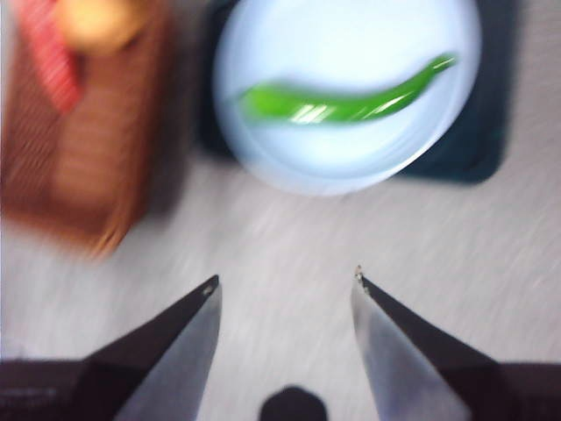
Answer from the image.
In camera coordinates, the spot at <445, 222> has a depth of 30 cm.
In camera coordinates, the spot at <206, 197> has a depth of 38 cm.
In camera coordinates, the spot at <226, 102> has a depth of 34 cm.
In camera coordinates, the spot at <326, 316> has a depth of 33 cm.
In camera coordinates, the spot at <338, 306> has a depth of 33 cm.
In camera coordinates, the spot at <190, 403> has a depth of 10 cm.
